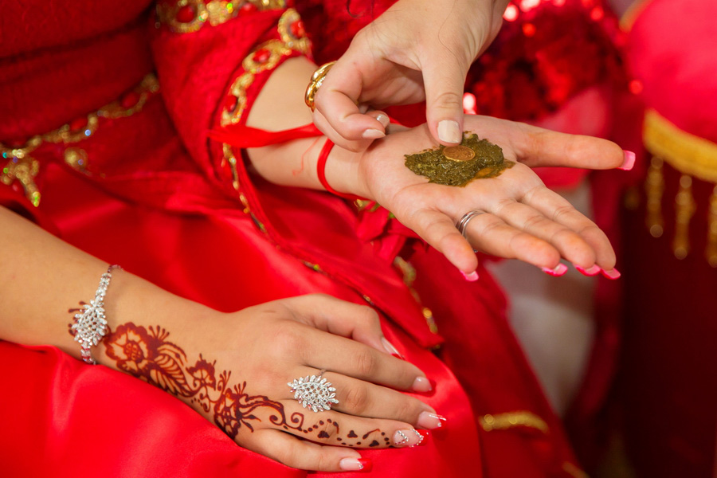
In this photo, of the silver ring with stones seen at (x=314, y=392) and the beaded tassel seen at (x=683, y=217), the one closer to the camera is the silver ring with stones.
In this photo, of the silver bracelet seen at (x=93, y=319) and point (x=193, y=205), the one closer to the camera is the silver bracelet seen at (x=93, y=319).
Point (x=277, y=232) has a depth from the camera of 0.576 metres.
